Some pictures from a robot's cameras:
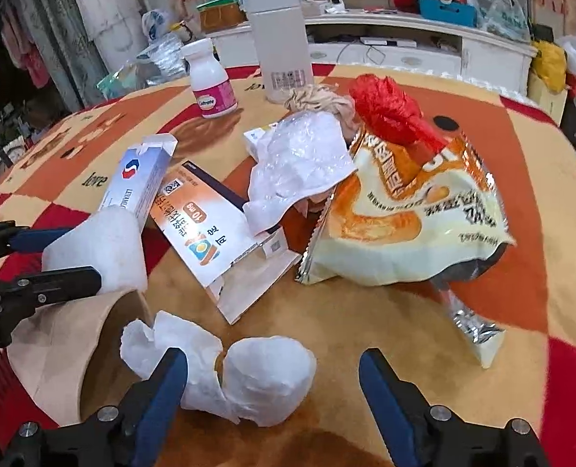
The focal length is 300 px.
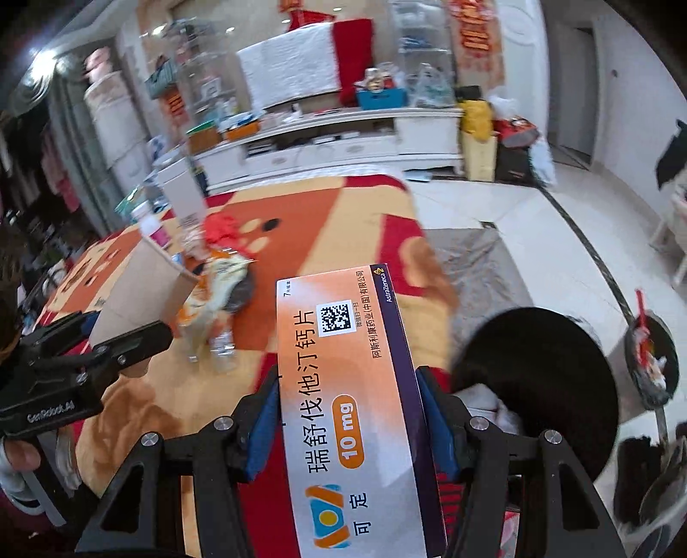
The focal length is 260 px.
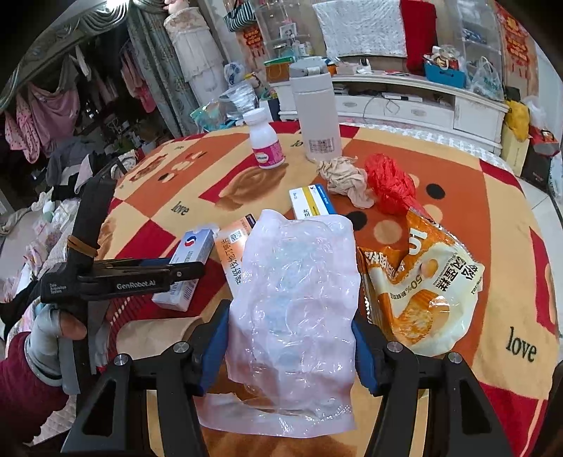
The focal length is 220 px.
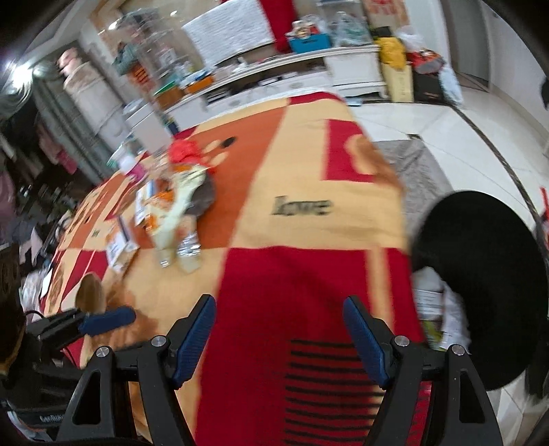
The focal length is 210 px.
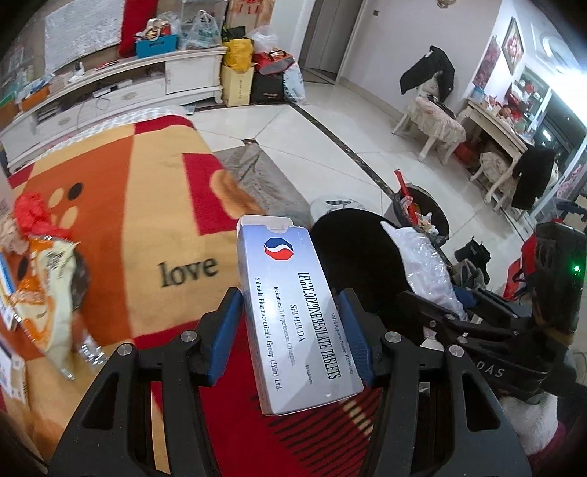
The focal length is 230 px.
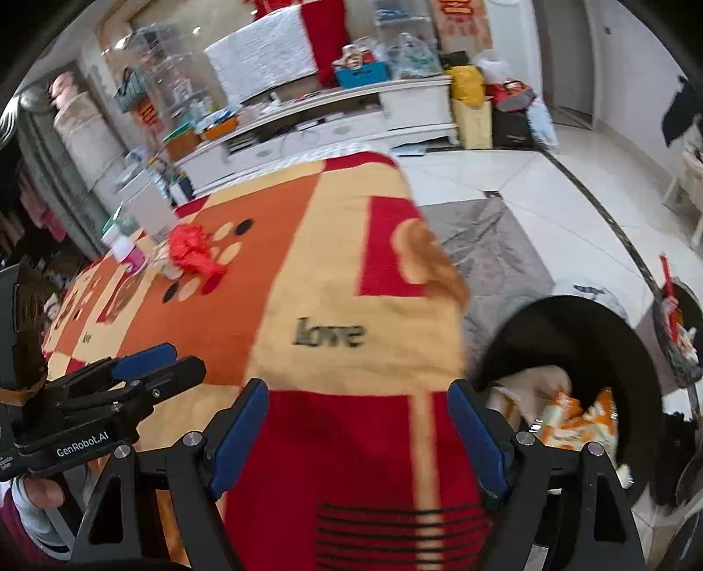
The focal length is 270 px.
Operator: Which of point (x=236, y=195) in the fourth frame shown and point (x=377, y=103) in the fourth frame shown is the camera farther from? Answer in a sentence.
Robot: Point (x=377, y=103) in the fourth frame shown is farther.
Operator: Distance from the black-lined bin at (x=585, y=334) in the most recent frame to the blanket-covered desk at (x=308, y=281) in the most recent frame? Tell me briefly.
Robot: Best guess: 0.271 m.
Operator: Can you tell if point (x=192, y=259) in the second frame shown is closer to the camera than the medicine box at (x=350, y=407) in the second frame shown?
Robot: no
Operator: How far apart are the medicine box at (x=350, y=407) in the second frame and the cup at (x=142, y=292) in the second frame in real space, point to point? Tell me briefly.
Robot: Best guess: 0.132 m.
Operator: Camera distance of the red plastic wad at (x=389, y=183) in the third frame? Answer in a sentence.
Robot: The depth is 0.200 m.
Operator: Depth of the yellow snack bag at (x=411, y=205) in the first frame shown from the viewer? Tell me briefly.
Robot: Roughly 0.153 m.
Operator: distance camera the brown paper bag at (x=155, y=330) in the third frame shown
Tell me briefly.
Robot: Depth: 0.156 m.
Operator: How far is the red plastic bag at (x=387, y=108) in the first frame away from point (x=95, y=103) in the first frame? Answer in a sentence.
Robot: They're about 2.611 m apart.
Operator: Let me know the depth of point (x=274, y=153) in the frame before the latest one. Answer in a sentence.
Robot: The depth is 1.191 m.
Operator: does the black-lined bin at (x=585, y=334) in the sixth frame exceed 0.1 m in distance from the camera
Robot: yes
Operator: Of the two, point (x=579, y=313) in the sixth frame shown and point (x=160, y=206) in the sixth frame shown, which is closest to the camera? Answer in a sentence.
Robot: Point (x=579, y=313) in the sixth frame shown is in front.
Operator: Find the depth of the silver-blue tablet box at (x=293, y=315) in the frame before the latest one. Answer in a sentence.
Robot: It's roughly 0.101 m from the lens.
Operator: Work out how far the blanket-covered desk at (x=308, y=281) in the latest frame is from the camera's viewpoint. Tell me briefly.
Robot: Around 0.243 m.
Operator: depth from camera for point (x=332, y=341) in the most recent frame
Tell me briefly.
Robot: Looks like 0.201 m.
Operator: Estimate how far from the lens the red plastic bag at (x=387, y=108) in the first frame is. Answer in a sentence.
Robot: I'd say 0.218 m.
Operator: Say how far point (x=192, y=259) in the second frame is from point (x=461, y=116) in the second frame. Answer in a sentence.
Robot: I'd say 1.687 m.
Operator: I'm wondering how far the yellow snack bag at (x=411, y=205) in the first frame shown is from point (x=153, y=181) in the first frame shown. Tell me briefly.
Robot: Close to 0.180 m.
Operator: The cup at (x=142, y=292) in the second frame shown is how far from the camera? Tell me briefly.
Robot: 0.122 m or so.
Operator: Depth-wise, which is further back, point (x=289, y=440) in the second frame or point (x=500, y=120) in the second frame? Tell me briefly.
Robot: Looks like point (x=500, y=120) in the second frame.
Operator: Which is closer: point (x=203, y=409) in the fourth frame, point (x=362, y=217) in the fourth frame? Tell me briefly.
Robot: Point (x=203, y=409) in the fourth frame, it seems.
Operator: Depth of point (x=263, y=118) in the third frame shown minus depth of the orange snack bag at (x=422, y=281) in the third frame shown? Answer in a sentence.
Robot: Point (x=263, y=118) in the third frame shown is 0.163 m farther back.
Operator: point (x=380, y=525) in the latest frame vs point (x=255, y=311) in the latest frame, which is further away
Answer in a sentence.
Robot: I'd go with point (x=255, y=311) in the latest frame.
